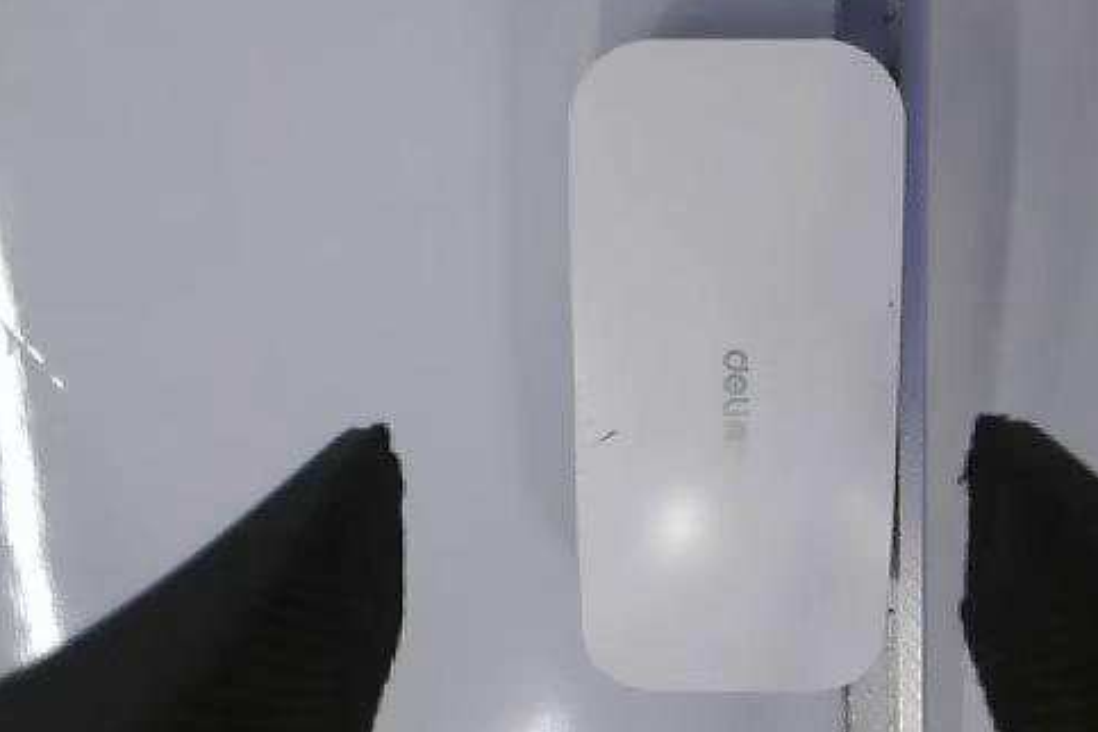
camera depth of the white eraser: 205 mm.
the white eraser real-world length: 131 mm.
gripper opening for the white eraser: 61 mm.
